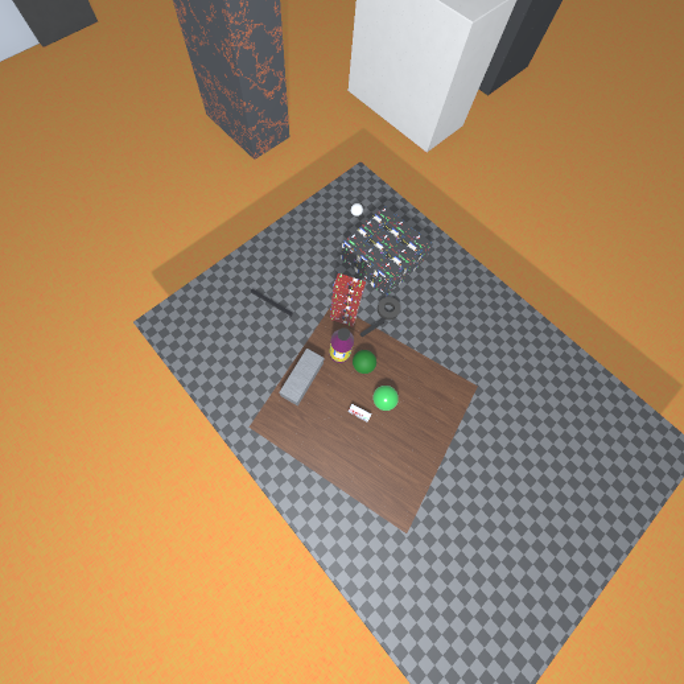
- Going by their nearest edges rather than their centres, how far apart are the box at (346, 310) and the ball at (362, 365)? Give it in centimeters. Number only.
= 8.5
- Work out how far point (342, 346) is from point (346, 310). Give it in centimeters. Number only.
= 11.7
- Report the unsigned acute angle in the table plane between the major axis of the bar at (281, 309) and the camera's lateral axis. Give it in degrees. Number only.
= 31
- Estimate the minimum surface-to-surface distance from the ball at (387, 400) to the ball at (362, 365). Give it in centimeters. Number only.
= 4.6
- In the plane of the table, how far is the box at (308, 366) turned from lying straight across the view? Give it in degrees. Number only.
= 61
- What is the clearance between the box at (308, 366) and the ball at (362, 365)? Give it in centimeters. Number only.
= 7.9
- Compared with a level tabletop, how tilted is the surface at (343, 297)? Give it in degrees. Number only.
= 90
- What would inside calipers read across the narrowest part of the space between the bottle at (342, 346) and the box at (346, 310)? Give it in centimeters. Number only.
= 5.9
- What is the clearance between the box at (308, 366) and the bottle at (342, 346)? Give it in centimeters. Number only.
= 2.6
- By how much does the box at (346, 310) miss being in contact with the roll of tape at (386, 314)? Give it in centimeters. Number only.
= 6.6
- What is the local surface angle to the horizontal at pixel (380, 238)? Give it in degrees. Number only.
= 0
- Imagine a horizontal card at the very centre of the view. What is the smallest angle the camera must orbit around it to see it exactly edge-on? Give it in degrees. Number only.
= 71
